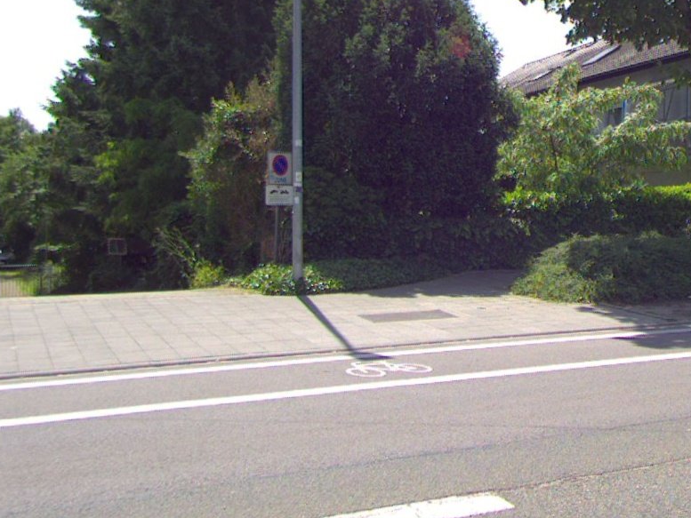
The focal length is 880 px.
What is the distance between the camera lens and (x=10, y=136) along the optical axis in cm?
6334

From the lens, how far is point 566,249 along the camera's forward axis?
14672 millimetres

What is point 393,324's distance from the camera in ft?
35.8

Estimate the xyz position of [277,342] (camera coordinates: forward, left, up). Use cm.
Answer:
(1000, 72, -87)

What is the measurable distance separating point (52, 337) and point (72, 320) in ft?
3.36

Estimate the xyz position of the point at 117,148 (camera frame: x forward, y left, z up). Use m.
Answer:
(28.43, 6.94, 3.32)

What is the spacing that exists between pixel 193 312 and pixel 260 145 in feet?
22.6

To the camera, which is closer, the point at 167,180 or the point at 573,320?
the point at 573,320

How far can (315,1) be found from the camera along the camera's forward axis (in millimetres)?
16673

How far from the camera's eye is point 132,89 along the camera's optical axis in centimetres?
2804

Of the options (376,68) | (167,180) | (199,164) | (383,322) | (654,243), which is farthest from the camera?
(167,180)

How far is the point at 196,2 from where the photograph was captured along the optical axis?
27232 mm

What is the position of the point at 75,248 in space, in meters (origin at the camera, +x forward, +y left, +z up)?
(42.56, 12.15, 0.56)

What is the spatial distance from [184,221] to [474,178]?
10.1 metres

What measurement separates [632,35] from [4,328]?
12968mm

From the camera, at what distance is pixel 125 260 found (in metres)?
41.3

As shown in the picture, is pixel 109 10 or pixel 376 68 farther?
pixel 109 10

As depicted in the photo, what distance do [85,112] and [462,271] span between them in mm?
19992

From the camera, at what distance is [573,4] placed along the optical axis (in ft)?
53.1

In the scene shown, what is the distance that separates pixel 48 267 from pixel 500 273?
34.4 meters

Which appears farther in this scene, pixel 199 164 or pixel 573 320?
pixel 199 164

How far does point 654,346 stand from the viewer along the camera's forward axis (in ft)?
29.0

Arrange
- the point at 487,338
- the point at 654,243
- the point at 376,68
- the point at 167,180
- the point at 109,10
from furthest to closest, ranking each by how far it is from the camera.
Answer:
the point at 109,10
the point at 167,180
the point at 376,68
the point at 654,243
the point at 487,338
